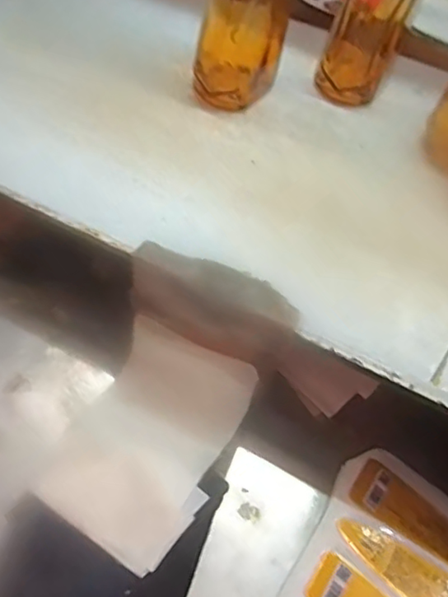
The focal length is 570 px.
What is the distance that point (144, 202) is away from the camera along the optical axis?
18.67 inches

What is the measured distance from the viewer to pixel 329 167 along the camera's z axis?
0.527m

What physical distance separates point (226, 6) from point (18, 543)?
0.470 metres

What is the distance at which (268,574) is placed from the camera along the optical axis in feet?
1.458

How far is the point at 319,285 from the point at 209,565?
0.759 ft

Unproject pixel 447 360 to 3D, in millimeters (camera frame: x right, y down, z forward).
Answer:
(156, 43, 422)

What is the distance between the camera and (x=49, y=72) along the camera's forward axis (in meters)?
0.543

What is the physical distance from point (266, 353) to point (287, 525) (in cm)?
15.2

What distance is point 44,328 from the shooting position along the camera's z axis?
0.530 meters

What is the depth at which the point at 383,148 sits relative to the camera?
1.836 feet

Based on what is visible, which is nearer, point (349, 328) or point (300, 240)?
point (349, 328)

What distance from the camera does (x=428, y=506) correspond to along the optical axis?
1.638ft

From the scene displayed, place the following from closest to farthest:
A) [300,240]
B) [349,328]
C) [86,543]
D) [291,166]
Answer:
[86,543], [349,328], [300,240], [291,166]

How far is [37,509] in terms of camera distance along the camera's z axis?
1.229ft

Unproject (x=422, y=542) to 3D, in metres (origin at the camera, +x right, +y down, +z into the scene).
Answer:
(0.157, 0.195, 0.479)

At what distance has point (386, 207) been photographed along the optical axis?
507mm

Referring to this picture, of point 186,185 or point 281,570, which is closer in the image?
point 281,570

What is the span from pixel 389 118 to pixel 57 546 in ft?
1.614

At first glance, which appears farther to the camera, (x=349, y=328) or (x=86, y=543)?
(x=349, y=328)

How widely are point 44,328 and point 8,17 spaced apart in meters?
0.323

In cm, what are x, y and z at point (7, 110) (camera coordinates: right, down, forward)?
(-20.2, -17.6, 51.5)

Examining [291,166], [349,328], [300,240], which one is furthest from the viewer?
[291,166]

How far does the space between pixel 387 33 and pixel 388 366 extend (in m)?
0.324
